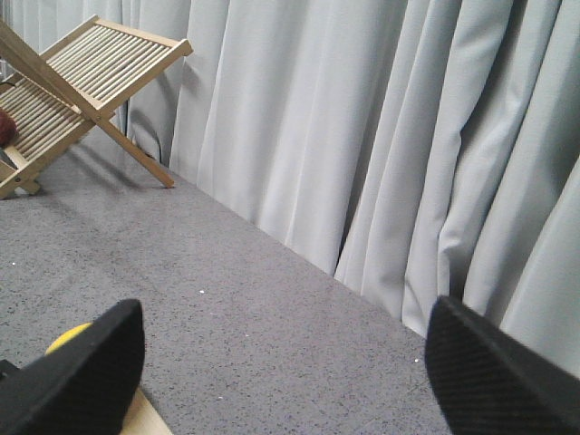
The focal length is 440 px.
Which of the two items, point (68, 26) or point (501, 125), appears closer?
point (501, 125)

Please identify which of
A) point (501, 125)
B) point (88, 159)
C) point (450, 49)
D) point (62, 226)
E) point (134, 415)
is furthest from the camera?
point (88, 159)

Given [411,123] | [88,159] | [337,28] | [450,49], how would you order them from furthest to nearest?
[88,159], [337,28], [411,123], [450,49]

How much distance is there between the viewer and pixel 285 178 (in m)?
0.73

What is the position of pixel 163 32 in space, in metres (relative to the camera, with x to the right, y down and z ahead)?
(-0.264, -0.357, 0.910)

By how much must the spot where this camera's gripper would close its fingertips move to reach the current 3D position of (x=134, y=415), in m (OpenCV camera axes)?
(-0.123, 0.128, 0.229)

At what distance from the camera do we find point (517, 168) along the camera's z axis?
0.44m

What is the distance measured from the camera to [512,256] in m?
0.46

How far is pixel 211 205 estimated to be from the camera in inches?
32.39

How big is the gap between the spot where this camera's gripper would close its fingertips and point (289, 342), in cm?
39.6

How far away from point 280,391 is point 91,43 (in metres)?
0.84

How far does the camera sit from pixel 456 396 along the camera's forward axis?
0.326ft

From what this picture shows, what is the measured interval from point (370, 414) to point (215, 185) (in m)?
0.54

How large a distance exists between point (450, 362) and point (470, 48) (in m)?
0.43

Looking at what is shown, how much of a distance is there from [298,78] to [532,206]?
406 mm

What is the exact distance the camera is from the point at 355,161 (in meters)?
0.62

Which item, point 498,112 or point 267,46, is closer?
point 498,112

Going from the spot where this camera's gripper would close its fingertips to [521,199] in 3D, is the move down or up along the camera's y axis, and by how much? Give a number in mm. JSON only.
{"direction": "up", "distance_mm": 40}

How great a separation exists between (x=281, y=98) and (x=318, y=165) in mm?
160

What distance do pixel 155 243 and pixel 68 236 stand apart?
11.4 cm

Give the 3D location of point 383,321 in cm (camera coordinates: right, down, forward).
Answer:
(11.6, 14.6, 57.2)

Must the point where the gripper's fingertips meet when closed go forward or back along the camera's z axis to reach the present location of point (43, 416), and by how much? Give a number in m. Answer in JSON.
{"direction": "back", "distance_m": 0.048}

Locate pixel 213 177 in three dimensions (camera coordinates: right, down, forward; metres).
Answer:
(-0.152, -0.059, 0.847)

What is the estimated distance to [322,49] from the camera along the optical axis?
628 mm

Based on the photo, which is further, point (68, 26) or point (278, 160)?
point (68, 26)

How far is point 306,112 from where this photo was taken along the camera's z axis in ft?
2.27

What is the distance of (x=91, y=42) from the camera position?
3.107 feet
